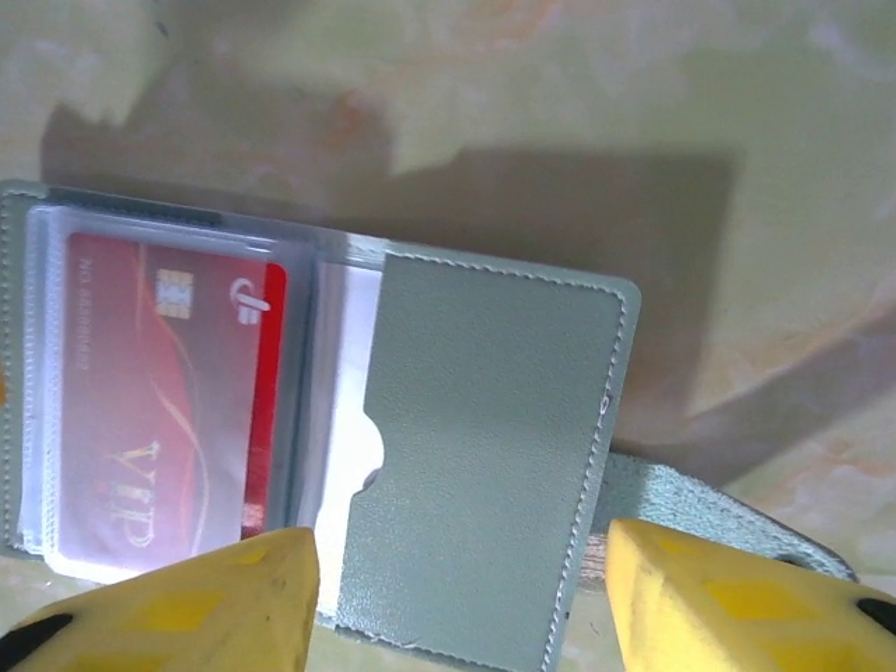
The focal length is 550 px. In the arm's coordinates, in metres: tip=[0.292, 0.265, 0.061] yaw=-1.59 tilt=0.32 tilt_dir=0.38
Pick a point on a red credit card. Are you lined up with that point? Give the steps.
Red credit card: pixel (172, 328)
Going straight down, the gripper lands at: (482, 464)
Error right in the image ≈ -0.073 m
Error up in the image ≈ 0.035 m
Image right, in the arm's axes = (cos(yaw), sin(yaw)) = (cos(-1.59), sin(-1.59)) = (-0.019, -1.000)
Image up, in the arm's axes = (-sin(yaw), cos(yaw)) = (1.000, -0.019)
Move = error right × image right + error up × image up = -0.073 × (-0.019, -1.000) + 0.035 × (1.000, -0.019) = (0.036, 0.072) m
New position = tip + move = (0.292, 0.265) + (0.036, 0.072) = (0.328, 0.337) m
Length of the move = √(0.036² + 0.072²) = 0.080 m
Lined up (within 0.02 m)? 0.080 ≥ 0.02, so no
